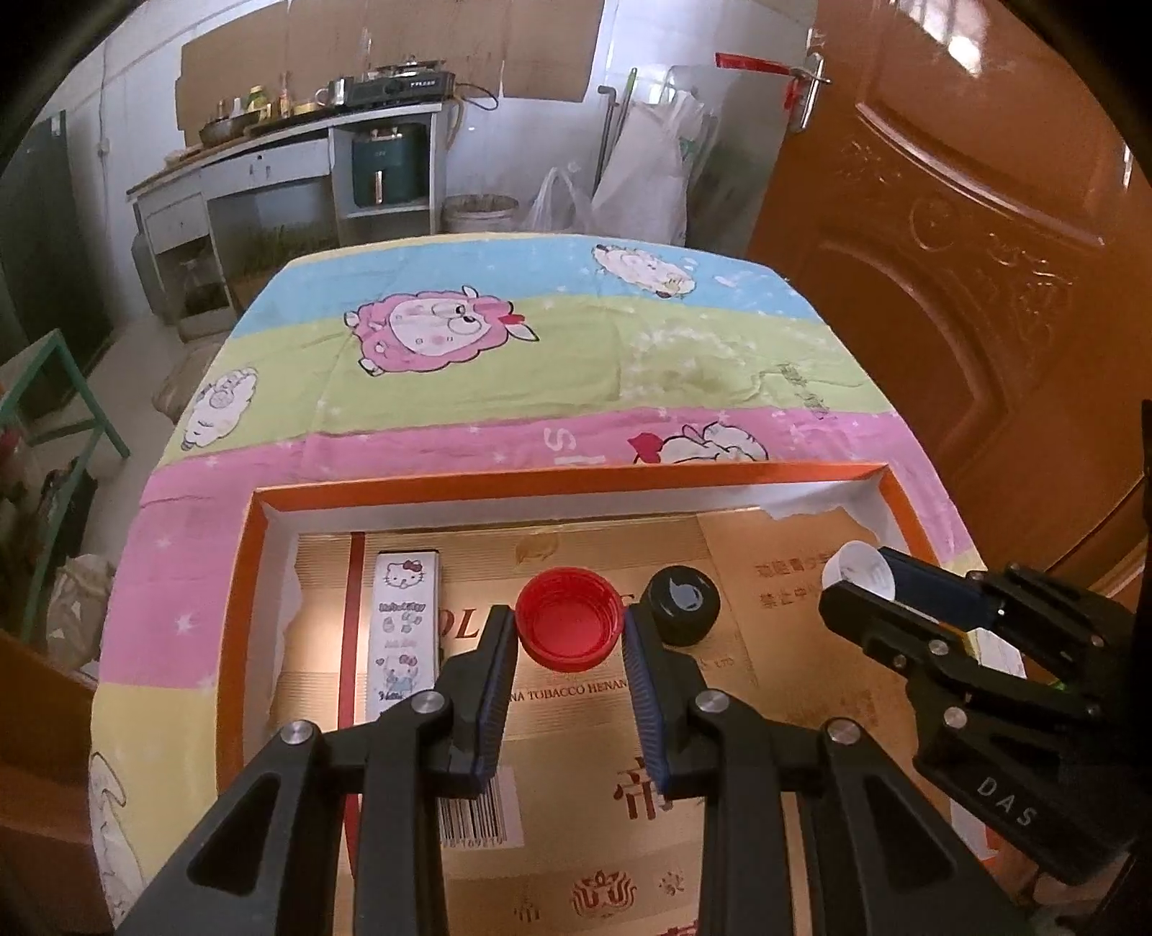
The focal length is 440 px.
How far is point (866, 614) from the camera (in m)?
0.12
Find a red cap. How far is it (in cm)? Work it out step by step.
Location: (569, 615)
Endpoints: (569, 567), (569, 672)
Size in pixels = 672 - 567 = 105 px
True size ~ 3.0 cm
Depth = focal length * true size / size in pixels = 440 * 3.0 / 105 = 12.6 cm
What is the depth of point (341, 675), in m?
0.13
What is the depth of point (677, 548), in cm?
18.4
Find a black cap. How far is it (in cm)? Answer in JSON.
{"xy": [682, 599], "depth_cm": 15.7}
